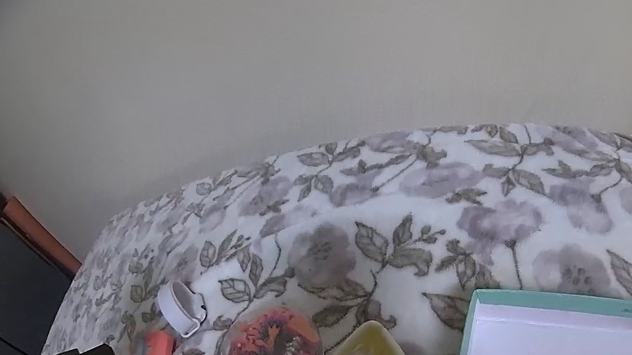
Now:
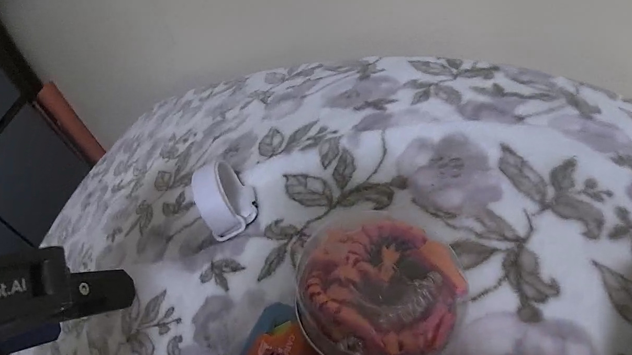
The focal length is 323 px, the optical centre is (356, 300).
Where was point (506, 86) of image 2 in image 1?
[368, 160]
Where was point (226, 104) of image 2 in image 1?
[171, 218]
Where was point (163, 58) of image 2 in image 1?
[111, 175]
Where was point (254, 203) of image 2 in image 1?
[203, 306]
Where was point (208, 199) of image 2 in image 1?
[170, 311]
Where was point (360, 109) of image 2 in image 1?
[264, 214]
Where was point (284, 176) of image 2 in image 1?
[219, 282]
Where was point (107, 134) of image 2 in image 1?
[77, 245]
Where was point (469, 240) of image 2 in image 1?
[333, 304]
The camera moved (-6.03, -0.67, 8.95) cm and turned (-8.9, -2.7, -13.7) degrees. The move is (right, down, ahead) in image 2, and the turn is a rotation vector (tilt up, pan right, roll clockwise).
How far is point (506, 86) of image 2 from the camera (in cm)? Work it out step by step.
In image 1: (368, 160)
Lens distortion: too large to triangulate
Estimated depth ≈ 21.3 cm
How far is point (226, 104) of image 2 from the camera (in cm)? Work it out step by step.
In image 1: (171, 218)
Lens distortion: too large to triangulate
Estimated depth ≈ 34.4 cm
